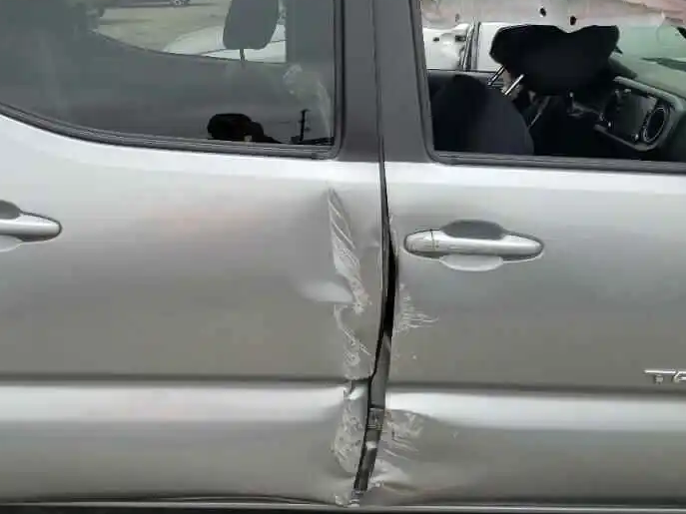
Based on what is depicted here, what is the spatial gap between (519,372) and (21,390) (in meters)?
1.13

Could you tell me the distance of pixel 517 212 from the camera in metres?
2.08

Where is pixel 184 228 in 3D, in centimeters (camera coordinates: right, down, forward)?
(-34, -6, 199)

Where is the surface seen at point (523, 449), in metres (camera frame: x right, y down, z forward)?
(0.41, 0.44, 2.22)

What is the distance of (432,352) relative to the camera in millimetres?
2127

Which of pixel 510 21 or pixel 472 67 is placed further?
pixel 472 67

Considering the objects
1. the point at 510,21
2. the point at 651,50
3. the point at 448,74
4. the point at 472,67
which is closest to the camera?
the point at 510,21

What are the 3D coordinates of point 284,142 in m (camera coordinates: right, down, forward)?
(-0.13, -0.26, 2.10)

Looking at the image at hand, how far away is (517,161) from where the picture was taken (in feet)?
7.07

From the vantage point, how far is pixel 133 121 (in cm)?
206

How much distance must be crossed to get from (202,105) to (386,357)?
0.71 meters

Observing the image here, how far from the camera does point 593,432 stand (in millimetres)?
2230

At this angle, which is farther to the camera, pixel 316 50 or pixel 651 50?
pixel 651 50

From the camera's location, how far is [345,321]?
2092 mm

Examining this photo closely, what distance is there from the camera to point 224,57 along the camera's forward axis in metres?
2.18

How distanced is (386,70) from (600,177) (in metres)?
0.54

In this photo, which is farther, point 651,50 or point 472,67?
point 472,67

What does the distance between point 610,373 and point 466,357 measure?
1.10ft

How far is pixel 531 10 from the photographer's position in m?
2.41

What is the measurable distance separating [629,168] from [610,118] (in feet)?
4.15

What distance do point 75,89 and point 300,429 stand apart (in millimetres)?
929

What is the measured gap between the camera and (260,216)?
201 cm

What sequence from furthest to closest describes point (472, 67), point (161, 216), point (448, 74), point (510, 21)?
point (472, 67) → point (448, 74) → point (510, 21) → point (161, 216)
